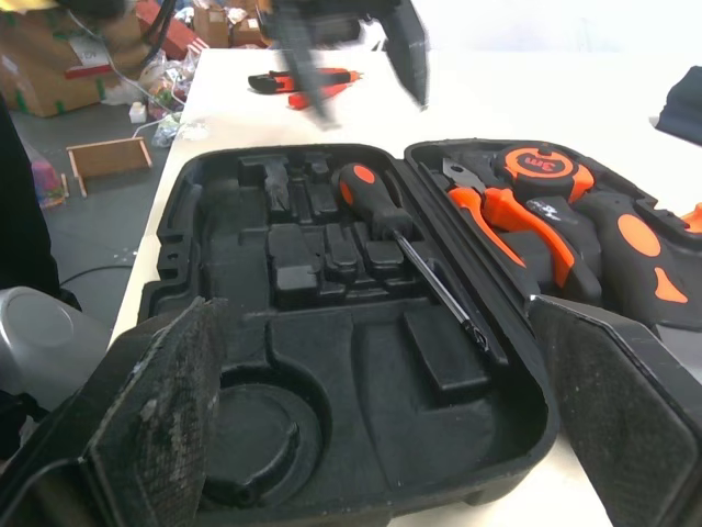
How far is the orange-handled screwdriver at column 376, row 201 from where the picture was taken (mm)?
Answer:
263 millimeters
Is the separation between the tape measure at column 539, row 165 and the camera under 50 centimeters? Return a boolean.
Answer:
True
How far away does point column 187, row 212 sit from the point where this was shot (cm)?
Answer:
24.4 centimeters
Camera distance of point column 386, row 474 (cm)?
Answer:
14.0 centimeters
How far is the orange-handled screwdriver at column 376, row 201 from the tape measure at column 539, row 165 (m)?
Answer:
0.130 meters
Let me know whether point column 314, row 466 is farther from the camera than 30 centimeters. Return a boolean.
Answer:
False
